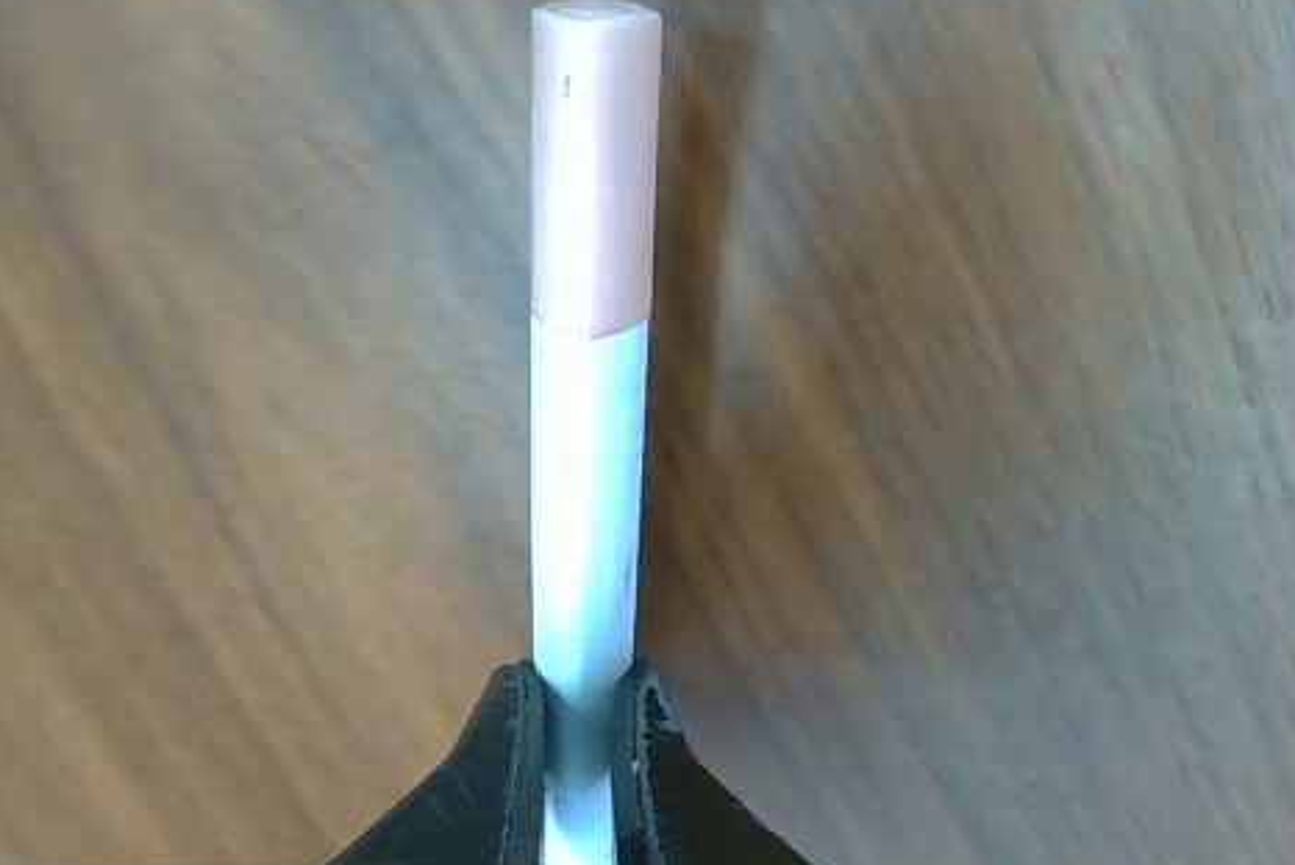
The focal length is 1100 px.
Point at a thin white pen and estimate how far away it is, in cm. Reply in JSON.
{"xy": [598, 48], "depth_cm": 9.6}
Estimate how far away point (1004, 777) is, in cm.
15.4
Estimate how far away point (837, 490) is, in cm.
14.2
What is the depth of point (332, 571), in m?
0.17
